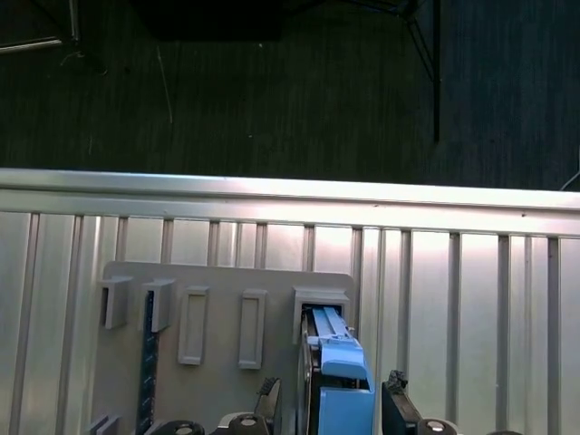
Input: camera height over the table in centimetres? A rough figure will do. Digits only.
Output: 30
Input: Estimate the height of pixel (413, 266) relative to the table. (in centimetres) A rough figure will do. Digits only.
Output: 0
